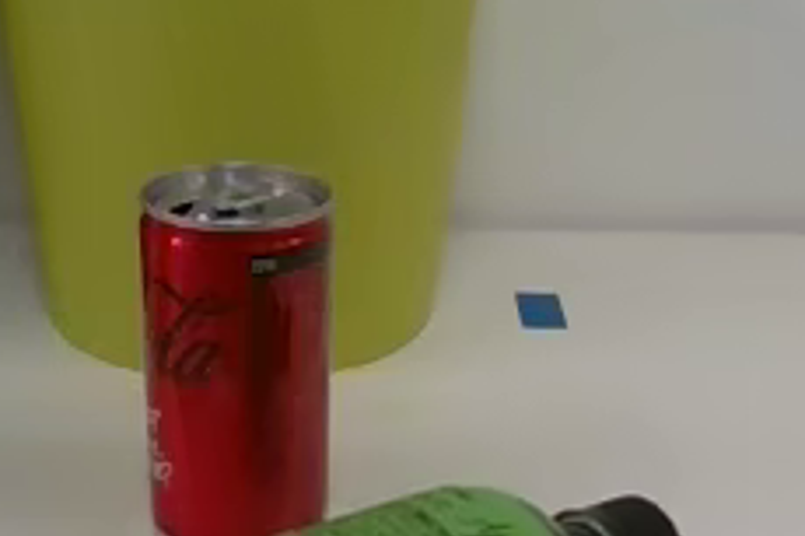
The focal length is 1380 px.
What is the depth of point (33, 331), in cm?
53.5
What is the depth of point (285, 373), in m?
0.372
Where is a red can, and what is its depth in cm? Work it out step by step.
Position in the image: (232, 285)
Opposite edges: (145, 359), (327, 359)
Apparent size = 327 − 145 = 182 px
True size ≈ 5.0 cm
Depth = focal length × true size / apparent size = 1380 × 5.0 / 182 = 37.9 cm
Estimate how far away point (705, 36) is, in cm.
64.3
